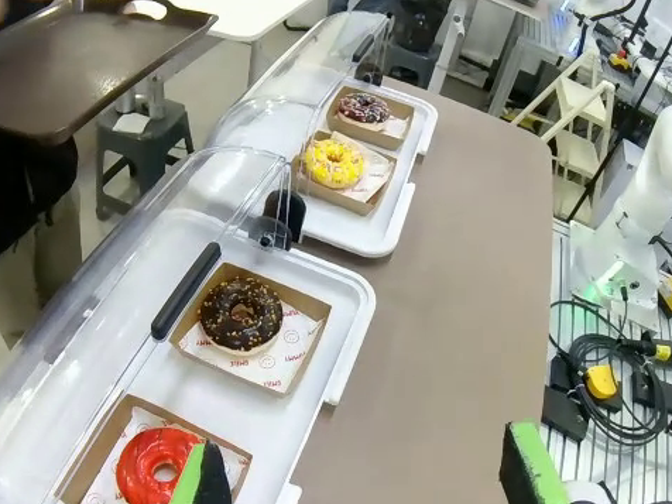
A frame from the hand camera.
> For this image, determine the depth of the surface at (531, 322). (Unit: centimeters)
68.2 centimeters.
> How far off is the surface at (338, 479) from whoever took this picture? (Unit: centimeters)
48.5 centimeters.
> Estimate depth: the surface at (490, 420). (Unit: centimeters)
56.4 centimeters.
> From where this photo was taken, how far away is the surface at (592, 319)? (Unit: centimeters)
91.4 centimeters.
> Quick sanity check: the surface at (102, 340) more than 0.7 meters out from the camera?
No.
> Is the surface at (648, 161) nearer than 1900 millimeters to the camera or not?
Yes.
